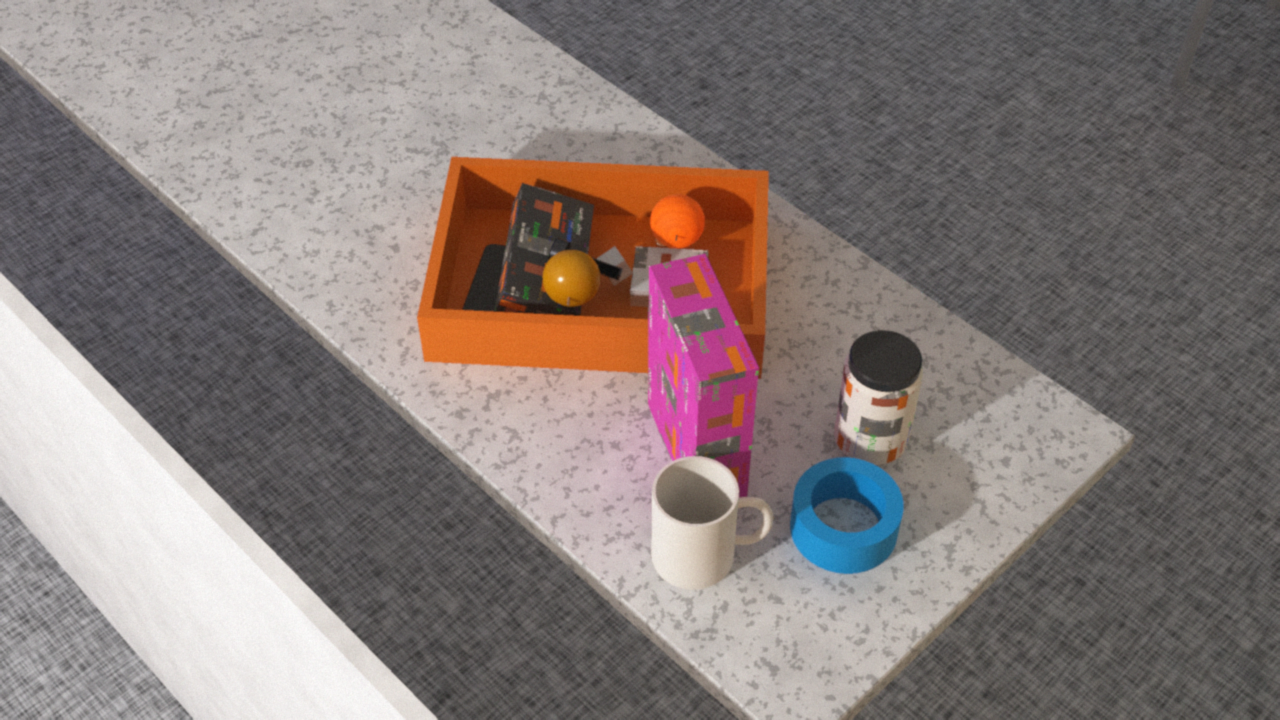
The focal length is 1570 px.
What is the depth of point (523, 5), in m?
3.473
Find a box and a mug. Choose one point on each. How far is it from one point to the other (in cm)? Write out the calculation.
Box: pixel (700, 368), depth ≈ 147.6 cm
Mug: pixel (698, 502), depth ≈ 160.1 cm
Gap across the image ≈ 13.7 cm
Depth gap = 160.1 - 147.6 = 12.5 cm
Total distance = √(gap across the image² + depth gap²) = √(13.7² + 12.5²) = 18.5 cm
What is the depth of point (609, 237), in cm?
189.6
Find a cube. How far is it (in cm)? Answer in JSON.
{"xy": [616, 261], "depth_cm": 180.2}
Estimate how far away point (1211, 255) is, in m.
2.974
